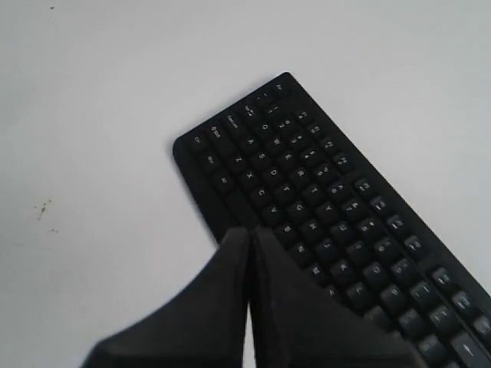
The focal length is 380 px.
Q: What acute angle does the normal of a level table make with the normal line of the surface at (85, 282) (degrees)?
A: around 0°
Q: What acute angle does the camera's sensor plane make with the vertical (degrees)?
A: around 68°
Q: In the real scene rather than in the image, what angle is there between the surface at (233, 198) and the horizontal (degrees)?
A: around 6°
